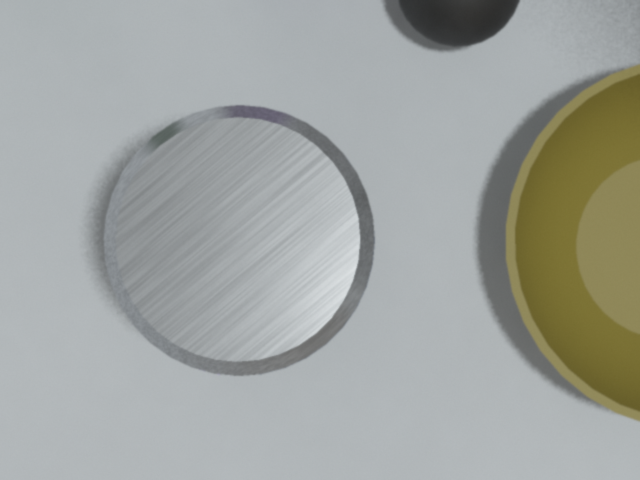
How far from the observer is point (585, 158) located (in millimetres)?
463

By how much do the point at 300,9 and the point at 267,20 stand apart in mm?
12

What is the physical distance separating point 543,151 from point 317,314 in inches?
4.61

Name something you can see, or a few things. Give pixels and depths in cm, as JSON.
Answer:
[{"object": "can", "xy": [239, 240], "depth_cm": 36.6}]

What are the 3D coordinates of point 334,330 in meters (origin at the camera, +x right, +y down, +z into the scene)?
(0.004, 0.024, 0.367)

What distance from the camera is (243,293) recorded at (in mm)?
365

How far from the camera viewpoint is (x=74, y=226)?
478mm

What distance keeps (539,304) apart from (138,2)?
0.18 m

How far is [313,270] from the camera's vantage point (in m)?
0.36

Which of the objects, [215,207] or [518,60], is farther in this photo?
[518,60]

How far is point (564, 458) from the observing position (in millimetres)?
470

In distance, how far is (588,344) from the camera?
0.46 metres

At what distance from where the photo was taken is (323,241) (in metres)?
0.36

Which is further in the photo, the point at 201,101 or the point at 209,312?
the point at 201,101

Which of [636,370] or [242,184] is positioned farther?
[636,370]

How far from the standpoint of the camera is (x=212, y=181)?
0.37 m

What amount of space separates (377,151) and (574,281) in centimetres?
8.2

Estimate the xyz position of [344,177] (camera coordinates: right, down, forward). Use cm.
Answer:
(0.7, -1.7, 36.6)
